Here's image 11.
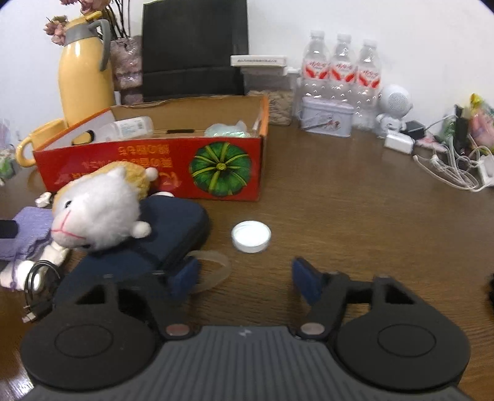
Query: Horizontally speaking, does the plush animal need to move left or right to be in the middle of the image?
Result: right
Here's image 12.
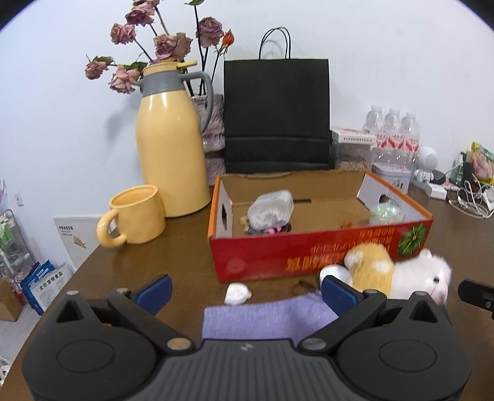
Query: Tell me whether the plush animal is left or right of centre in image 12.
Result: right
